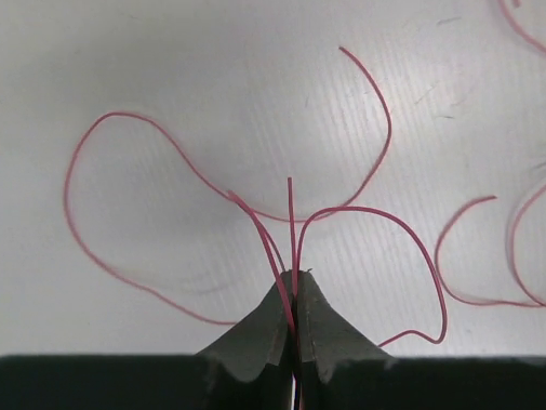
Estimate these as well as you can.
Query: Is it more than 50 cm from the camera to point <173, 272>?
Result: nope
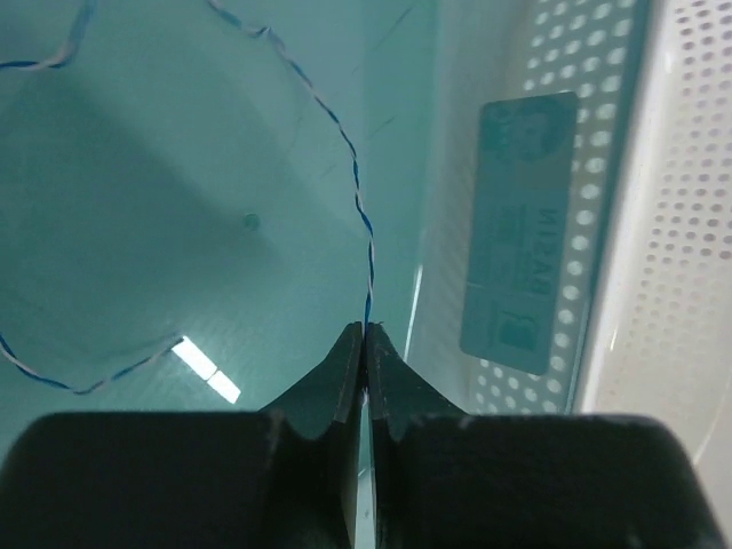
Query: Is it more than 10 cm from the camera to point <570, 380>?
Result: yep
